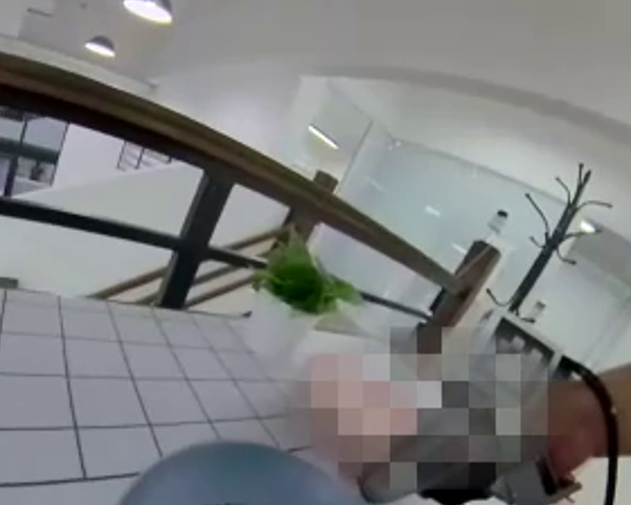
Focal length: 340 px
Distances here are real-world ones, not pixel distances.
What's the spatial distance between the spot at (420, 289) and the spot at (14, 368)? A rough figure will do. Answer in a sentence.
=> The distance from the spot at (420, 289) to the spot at (14, 368) is 157 in.
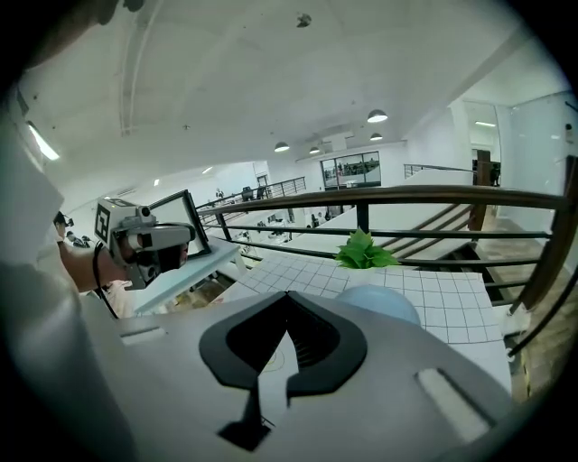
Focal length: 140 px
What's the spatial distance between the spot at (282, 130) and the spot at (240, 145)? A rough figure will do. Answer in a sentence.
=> The distance from the spot at (282, 130) to the spot at (240, 145) is 78 in.
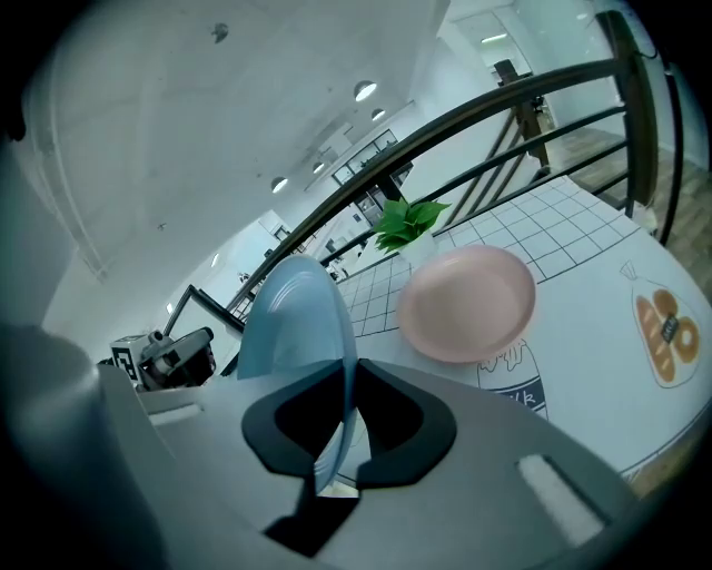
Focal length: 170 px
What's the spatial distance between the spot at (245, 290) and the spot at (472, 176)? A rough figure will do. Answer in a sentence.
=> The distance from the spot at (245, 290) to the spot at (472, 176) is 64 in.
